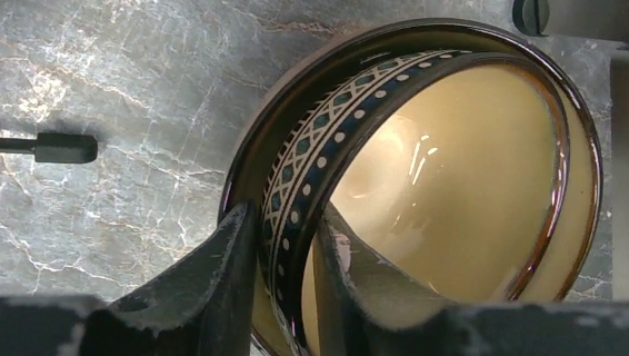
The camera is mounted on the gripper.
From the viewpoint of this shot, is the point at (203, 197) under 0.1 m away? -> no
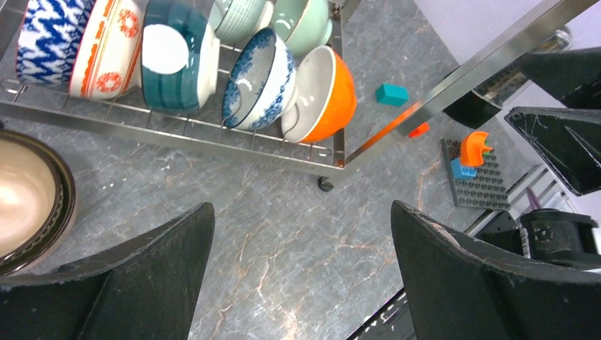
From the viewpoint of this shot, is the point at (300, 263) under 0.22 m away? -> no
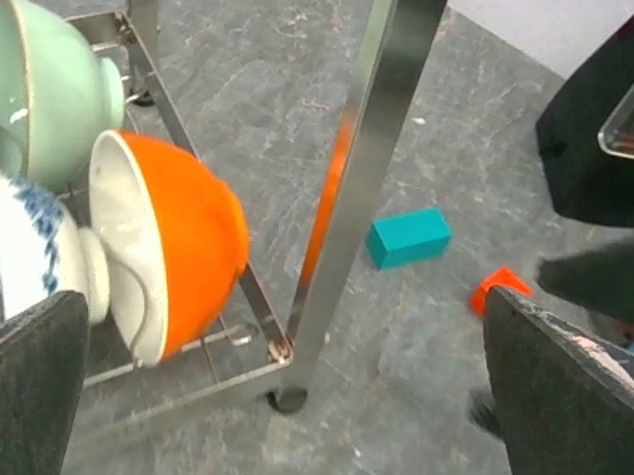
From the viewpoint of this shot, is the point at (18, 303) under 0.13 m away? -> no
